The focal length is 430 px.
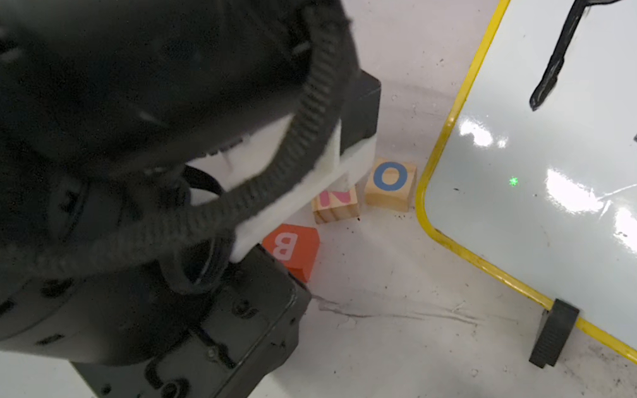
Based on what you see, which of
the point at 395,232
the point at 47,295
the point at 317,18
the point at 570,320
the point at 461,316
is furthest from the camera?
the point at 395,232

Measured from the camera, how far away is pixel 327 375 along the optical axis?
9.19 inches

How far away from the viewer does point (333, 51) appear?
0.238 feet

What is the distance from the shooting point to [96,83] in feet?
0.240

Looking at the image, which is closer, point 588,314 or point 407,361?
point 588,314

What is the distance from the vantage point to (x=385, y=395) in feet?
0.724

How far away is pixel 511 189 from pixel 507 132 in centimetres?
3.0

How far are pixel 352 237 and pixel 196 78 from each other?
0.216 metres

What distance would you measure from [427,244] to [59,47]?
0.228 meters

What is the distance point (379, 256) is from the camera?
27.0cm

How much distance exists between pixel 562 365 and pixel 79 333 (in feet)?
0.712

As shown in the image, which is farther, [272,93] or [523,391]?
[523,391]

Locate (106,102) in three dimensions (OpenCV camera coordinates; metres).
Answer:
(-0.030, -0.013, 0.075)

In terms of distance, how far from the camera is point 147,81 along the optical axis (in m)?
0.074

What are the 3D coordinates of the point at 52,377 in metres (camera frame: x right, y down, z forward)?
(-0.137, 0.091, 0.265)

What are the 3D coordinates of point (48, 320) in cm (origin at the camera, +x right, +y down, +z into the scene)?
(-6.1, 2.7, 11.8)

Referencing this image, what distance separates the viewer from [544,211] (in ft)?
0.692

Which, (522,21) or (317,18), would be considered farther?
(522,21)

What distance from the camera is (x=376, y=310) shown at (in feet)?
0.817

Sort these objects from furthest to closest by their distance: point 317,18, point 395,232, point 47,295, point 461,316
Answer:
point 395,232 > point 461,316 > point 47,295 > point 317,18

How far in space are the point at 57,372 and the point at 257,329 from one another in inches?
6.70

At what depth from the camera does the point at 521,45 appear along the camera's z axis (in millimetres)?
224

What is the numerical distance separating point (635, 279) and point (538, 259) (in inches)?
1.95
